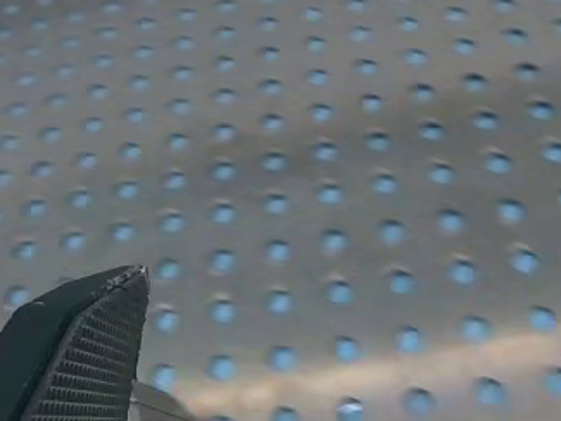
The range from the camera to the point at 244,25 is 26.4 centimetres.
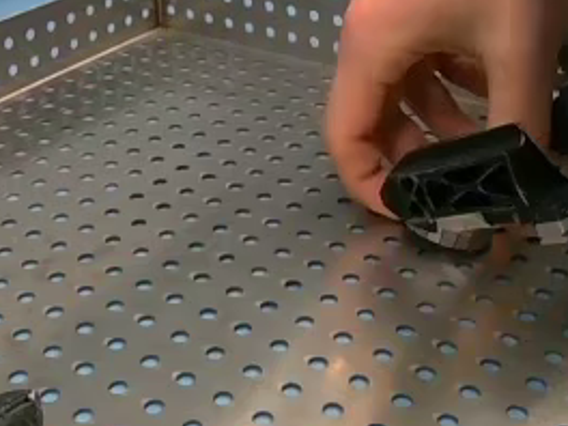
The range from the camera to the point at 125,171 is 36.5 centimetres.
